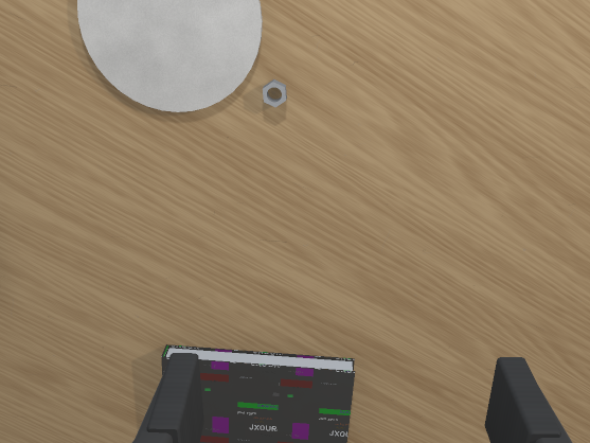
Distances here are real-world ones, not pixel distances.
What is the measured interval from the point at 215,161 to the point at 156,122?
1.64 inches

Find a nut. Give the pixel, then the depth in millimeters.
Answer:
[269,99], 346 millimeters

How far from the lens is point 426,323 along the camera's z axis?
1.346 ft

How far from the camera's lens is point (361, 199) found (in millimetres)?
374

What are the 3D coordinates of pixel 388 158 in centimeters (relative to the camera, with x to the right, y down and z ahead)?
(5.6, -3.8, 36.2)

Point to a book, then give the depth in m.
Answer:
[271, 409], 0.432 m

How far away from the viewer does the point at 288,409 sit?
1.415 ft

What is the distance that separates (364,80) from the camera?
343 millimetres

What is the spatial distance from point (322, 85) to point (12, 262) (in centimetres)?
23.9

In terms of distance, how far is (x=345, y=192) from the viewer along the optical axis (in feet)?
1.22

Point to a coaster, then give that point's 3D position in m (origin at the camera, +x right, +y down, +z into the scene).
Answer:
[171,32], at (-0.068, -0.104, 0.334)

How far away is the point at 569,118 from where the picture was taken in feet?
1.13

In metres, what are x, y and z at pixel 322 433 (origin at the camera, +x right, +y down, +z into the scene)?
(0.020, 0.154, 0.439)

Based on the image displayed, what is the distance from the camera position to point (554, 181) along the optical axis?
0.36m

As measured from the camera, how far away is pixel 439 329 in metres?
0.41
